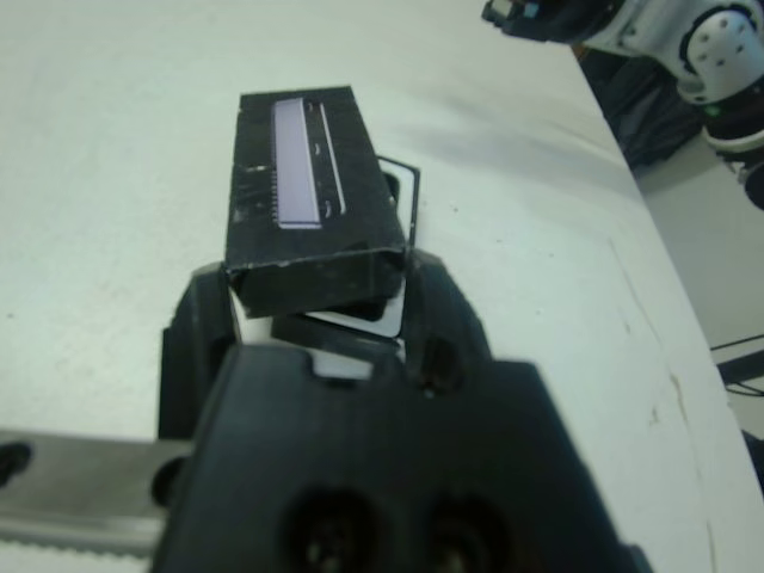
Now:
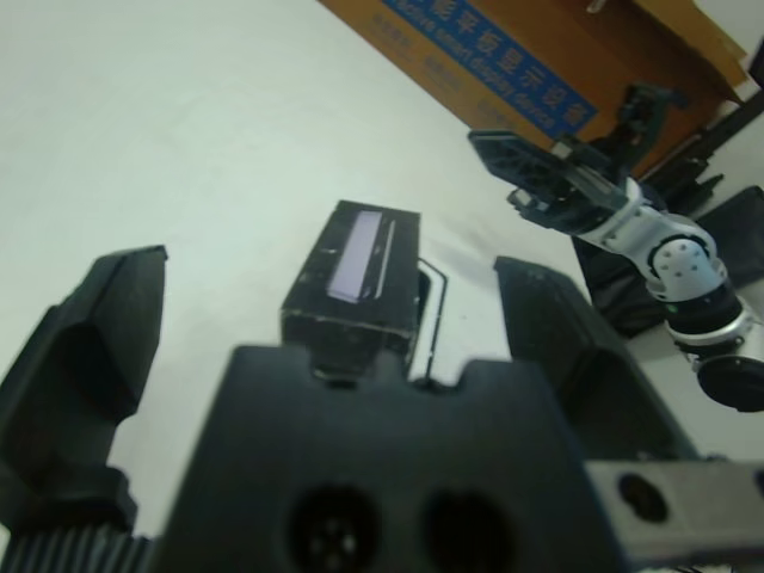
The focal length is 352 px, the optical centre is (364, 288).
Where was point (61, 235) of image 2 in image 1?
out of view
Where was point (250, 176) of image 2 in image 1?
[139, 117]
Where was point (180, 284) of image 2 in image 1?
[77, 292]
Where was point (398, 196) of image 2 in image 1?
[346, 78]
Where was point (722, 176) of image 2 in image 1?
out of view
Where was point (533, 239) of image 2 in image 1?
[532, 80]
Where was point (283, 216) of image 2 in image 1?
[195, 156]
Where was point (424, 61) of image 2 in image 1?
out of view
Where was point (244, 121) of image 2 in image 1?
[118, 45]
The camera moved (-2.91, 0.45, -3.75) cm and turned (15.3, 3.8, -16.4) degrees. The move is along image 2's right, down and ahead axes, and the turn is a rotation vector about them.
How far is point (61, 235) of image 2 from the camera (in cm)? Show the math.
In image 1: out of view, so can't triangulate
Depth ≈ 13.6 cm
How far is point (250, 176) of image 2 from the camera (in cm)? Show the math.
In image 1: (139, 117)
Lens distortion: small
Corrected for the turn = (139, 117) rotated by (-15.3, -3.8, 16.4) degrees = (173, 163)
Parallax in x = 173 − 250 = -77 px
Pixels from centre = 173 − 364 = -191 px
Depth = (focal length × move right − pixels from centre × move ahead) ÷ parallax = (352 × (-2.91) − (-191) × (-3.75)) ÷ (-77) = (-1024.32 − 716.25) ÷ (-77) = -1740.57 ÷ (-77) = 22.6 cm
